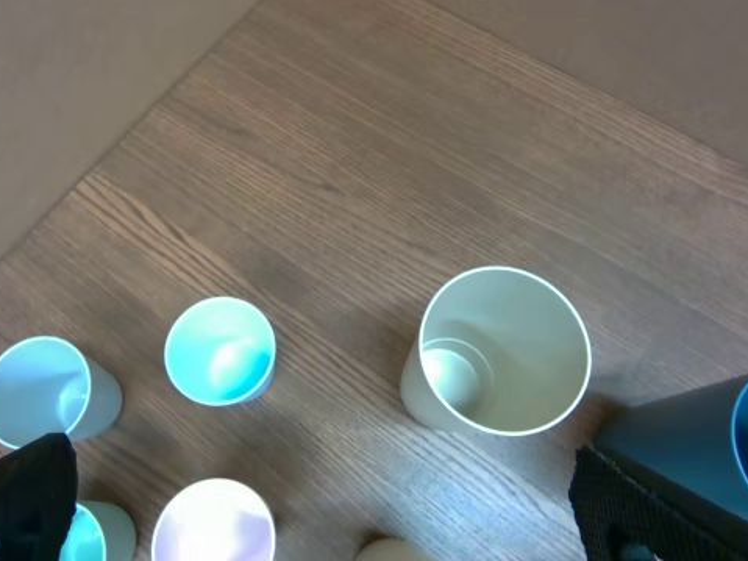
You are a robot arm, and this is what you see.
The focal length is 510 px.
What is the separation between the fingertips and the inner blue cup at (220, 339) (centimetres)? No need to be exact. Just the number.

33

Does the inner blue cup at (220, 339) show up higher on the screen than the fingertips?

yes

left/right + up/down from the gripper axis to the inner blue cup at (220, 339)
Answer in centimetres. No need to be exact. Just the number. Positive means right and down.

-9, 15

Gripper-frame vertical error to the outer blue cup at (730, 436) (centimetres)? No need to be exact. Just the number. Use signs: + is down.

11

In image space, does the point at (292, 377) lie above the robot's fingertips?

yes

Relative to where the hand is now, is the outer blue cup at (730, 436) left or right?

right

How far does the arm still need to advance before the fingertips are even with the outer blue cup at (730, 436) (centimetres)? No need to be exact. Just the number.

13

